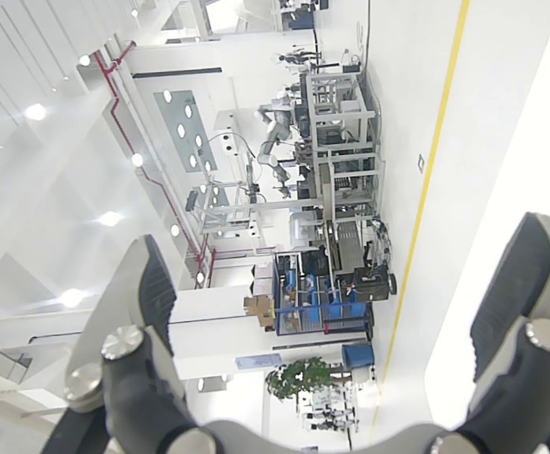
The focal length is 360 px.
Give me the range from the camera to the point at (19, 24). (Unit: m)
3.94 m
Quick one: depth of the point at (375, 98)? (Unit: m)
4.02 m
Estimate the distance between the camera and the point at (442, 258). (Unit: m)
2.43 m
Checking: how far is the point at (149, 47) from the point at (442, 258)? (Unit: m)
6.40 m
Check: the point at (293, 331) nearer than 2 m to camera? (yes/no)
no
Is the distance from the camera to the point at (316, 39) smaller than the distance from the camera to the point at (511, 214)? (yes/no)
no
